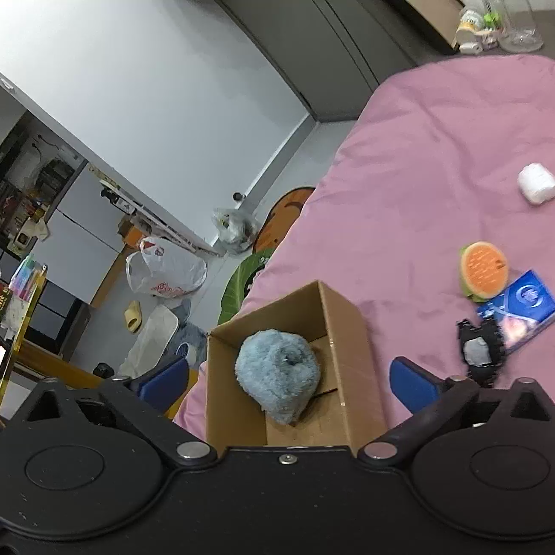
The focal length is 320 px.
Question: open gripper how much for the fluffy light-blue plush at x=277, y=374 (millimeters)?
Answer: 90mm

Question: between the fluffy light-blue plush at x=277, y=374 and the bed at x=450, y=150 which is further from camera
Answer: The bed

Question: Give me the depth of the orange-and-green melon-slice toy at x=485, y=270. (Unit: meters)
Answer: 0.257m

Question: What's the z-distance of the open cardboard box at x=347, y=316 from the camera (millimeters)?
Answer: 300mm

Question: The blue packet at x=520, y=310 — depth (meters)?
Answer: 0.224m

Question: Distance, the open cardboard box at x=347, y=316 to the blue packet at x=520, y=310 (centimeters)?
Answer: 16.5cm

